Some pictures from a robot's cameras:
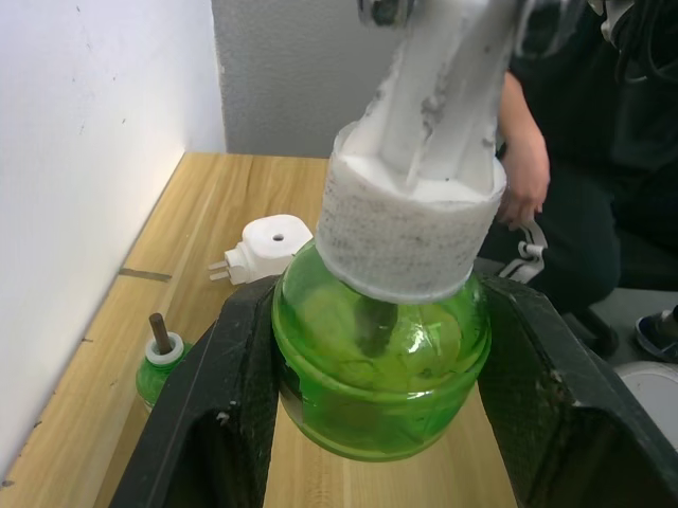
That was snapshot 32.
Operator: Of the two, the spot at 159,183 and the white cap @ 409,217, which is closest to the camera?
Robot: The white cap @ 409,217
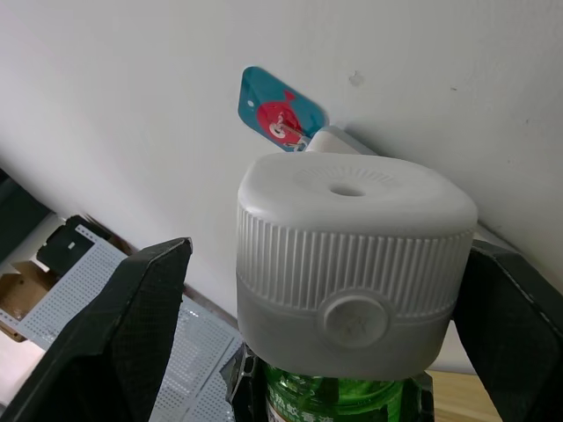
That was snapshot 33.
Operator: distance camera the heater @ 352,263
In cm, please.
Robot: Approx. 6.7cm
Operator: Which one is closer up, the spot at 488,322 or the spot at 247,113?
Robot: The spot at 488,322
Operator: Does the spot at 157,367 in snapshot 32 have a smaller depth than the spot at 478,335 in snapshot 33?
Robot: No
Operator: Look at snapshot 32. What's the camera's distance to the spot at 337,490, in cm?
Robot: Approx. 23.8cm
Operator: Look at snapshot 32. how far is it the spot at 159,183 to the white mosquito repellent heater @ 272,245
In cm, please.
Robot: Approx. 18.4cm
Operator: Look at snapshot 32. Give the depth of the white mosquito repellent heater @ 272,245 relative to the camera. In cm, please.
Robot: Approx. 33.9cm
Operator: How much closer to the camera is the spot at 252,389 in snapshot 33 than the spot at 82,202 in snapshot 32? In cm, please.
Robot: 20.2cm
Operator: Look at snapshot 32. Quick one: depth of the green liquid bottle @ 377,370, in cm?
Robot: Approx. 6.6cm
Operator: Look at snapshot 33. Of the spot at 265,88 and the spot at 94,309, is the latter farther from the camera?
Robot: No
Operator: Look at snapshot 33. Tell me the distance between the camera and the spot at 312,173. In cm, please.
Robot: Approx. 8.8cm
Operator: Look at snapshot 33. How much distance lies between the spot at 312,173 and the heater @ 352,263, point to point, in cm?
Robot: Approx. 3.0cm
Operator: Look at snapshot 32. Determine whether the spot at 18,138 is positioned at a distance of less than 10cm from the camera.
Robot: No
